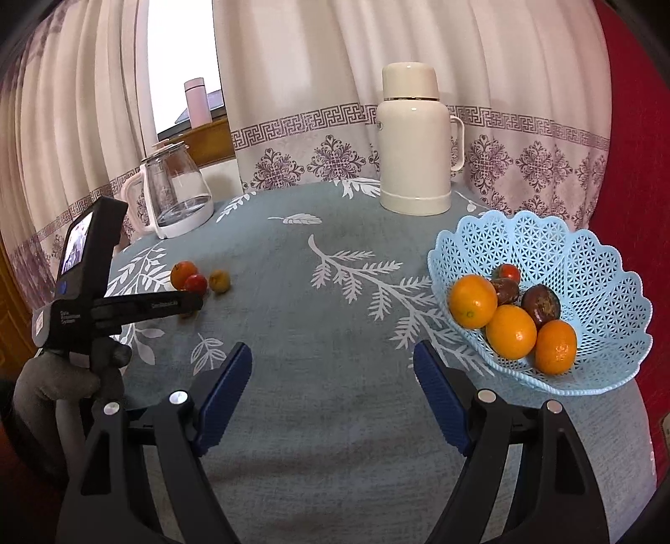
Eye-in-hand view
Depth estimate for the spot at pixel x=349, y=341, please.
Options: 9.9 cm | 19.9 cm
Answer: 19.9 cm
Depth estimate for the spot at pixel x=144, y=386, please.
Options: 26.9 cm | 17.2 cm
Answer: 17.2 cm
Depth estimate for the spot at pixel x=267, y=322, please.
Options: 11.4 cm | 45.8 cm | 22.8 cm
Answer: 22.8 cm
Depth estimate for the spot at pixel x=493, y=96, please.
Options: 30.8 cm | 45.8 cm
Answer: 45.8 cm
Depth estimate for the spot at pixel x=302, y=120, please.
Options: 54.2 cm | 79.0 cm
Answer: 54.2 cm
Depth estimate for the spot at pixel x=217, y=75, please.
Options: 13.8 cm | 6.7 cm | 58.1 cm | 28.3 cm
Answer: 58.1 cm
